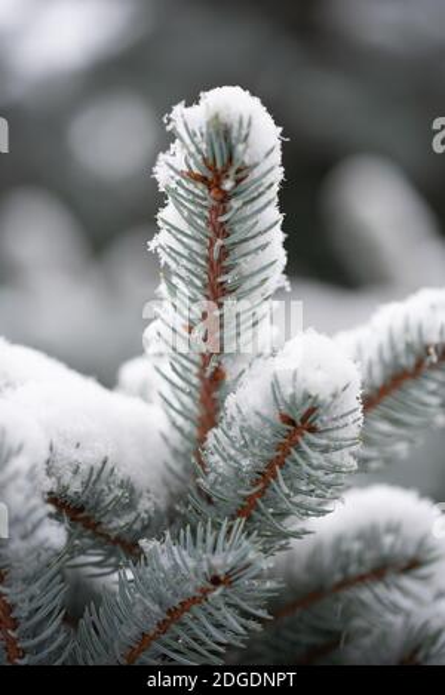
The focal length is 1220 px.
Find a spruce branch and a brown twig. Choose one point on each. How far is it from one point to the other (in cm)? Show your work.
Spruce branch: at (215, 245), depth ≈ 36.5 cm
Brown twig: at (214, 298), depth ≈ 37.4 cm
Difference in the image plane ≈ 1.6 cm
Depth difference = 37.4 - 36.5 = 0.9 cm
Total distance = sqrt(difference in the image plane^2 + depth difference^2) = sqrt(1.6^2 + 0.9^2) = 1.8 cm
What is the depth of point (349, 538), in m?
0.456
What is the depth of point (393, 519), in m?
0.458
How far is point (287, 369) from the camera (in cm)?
35.8
